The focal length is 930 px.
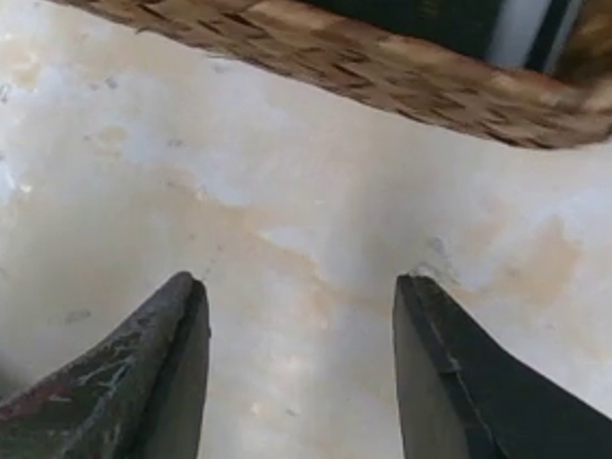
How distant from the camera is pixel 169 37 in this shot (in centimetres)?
22.1

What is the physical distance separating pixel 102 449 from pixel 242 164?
146mm

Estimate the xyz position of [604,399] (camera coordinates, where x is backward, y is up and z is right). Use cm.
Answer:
(-21.4, -3.9, 6.8)

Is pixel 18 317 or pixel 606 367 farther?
pixel 18 317

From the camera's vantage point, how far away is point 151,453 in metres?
0.098

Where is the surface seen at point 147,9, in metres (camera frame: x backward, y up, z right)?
(-0.175, 0.042, -0.030)

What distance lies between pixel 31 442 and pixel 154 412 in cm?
1.7

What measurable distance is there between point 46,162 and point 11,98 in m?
0.019

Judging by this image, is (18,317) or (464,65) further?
(18,317)

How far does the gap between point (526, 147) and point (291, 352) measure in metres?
0.073

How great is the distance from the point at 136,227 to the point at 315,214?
44 mm

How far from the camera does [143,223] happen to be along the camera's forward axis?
230 mm

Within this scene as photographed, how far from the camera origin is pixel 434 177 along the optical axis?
0.713ft

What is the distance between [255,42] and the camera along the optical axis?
17.4 cm

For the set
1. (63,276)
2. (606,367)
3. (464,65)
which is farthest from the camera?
(63,276)

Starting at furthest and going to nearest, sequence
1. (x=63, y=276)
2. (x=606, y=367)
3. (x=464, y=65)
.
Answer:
(x=63, y=276) → (x=606, y=367) → (x=464, y=65)

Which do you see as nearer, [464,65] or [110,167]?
[464,65]

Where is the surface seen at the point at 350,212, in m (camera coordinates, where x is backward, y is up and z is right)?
(-0.221, 0.004, 0.011)

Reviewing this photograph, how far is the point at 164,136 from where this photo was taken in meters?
0.228

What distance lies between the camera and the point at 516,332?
0.216 m

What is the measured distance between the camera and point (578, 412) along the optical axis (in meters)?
0.091

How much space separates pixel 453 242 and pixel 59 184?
9.8 cm

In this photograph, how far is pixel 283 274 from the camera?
225 mm
